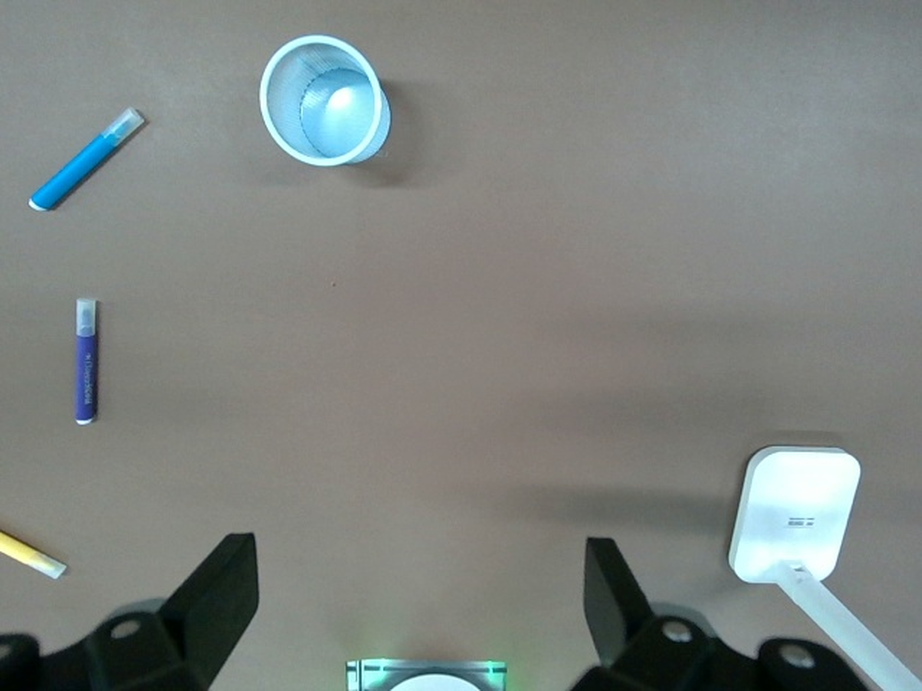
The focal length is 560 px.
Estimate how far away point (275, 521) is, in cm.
61.5
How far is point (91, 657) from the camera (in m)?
0.10
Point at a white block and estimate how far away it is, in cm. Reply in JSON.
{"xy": [795, 513], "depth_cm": 60.2}
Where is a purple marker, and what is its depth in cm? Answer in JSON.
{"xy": [85, 362], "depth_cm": 55.1}
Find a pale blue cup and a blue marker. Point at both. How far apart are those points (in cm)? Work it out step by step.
Pale blue cup: at (321, 101), depth ≈ 48.7 cm
Blue marker: at (84, 160), depth ≈ 49.4 cm
Offset in the image plane ≈ 22.1 cm
Depth offset = 49.4 − 48.7 = 0.7 cm
Total distance = √(offset in the image plane² + depth offset²) = √(22.1² + 0.7²) = 22.1 cm
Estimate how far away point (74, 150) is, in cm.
50.3
